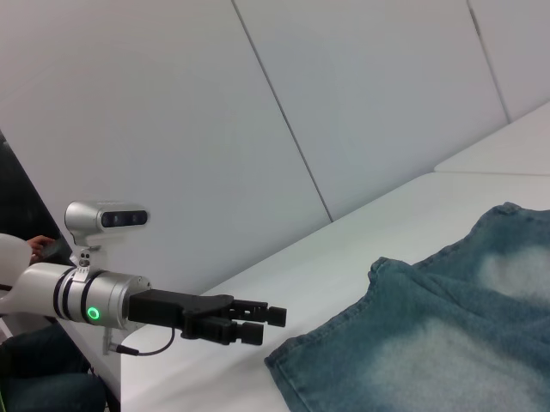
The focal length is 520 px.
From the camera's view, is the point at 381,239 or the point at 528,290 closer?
the point at 528,290

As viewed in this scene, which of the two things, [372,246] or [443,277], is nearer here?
[443,277]

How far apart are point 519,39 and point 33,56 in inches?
32.19

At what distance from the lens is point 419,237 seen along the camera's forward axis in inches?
26.48

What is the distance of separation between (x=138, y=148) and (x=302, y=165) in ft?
0.891

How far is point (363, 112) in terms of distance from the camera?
905 millimetres

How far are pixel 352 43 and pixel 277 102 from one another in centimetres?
16.5

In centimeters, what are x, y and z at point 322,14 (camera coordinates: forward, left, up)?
(86.4, -7.0, 31.9)

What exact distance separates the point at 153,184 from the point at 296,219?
0.249 meters

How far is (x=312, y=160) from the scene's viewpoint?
0.895 m

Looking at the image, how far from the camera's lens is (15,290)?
520 mm

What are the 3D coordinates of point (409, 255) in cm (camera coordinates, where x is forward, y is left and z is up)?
(63.4, -15.7, -5.9)

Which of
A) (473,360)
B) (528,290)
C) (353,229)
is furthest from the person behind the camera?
(353,229)

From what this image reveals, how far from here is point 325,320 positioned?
0.570 m

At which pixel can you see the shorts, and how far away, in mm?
[430,344], 421 mm

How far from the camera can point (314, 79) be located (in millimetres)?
877

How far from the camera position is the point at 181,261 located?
0.854m

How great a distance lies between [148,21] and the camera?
0.794m
